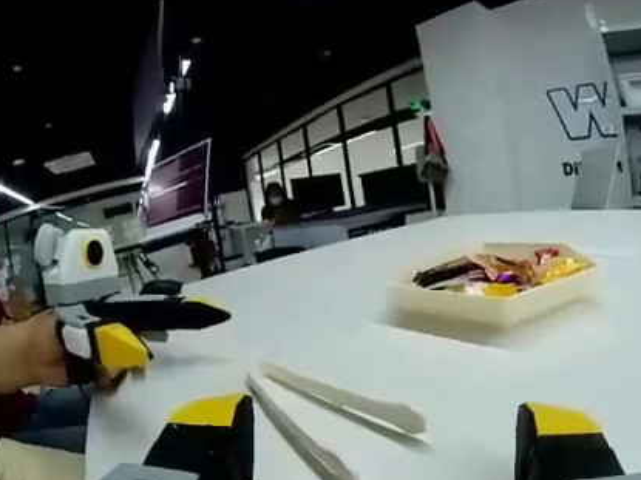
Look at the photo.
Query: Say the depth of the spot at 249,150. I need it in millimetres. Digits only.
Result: 5454
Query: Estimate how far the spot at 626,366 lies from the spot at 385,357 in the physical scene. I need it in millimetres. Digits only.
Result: 170
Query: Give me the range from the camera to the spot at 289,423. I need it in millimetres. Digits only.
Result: 155
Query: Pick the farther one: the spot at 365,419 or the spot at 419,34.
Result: spot at 419,34
